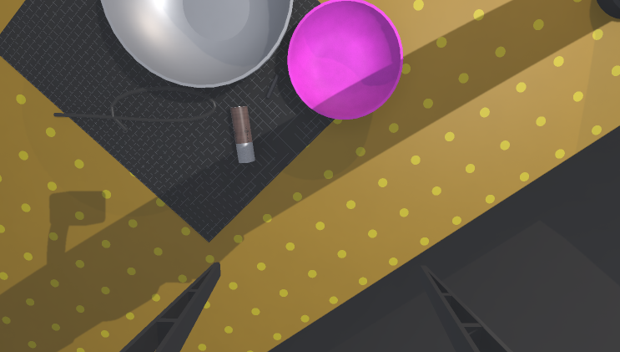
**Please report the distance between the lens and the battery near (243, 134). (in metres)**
It's 0.385 m away.

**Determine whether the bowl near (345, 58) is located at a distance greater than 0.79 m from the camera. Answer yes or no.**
No.

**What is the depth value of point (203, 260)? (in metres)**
Depth: 0.449 m.

